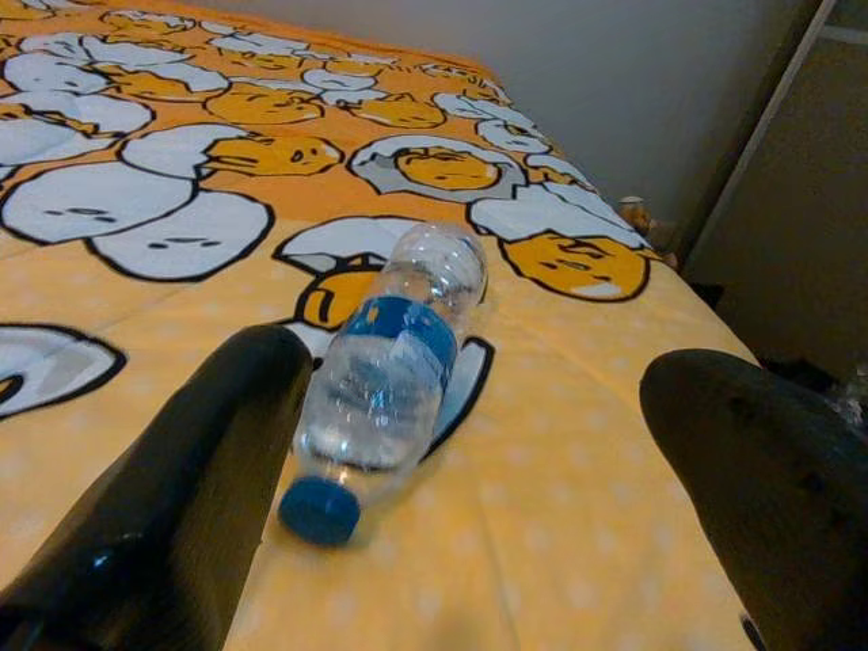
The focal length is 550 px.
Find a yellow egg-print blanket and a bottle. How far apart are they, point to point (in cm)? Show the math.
Yellow egg-print blanket: pixel (214, 172), depth ≈ 47.6 cm
Bottle: pixel (375, 392), depth ≈ 23.8 cm
Difference in the image plane ≈ 22.8 cm
Depth difference = 47.6 - 23.8 = 23.8 cm
Total distance = √(difference in the image plane² + depth difference²) = √(22.8² + 23.8²) = 33.0 cm
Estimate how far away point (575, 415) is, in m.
0.293
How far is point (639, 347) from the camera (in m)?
0.357
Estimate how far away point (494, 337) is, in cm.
33.9
